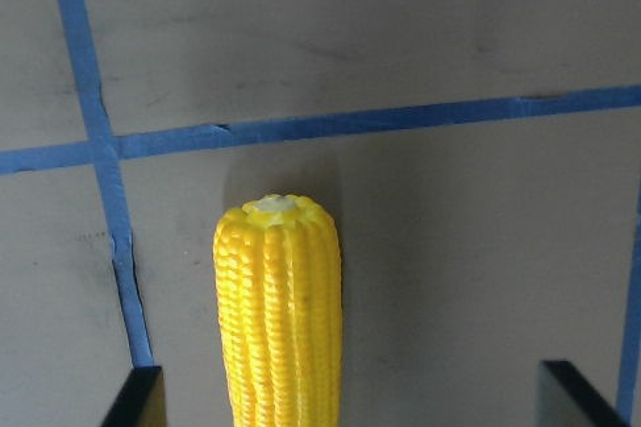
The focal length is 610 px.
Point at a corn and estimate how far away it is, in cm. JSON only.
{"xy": [275, 243], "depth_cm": 22.4}
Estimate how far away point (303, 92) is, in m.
0.249
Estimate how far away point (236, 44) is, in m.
0.241
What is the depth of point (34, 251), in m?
0.264
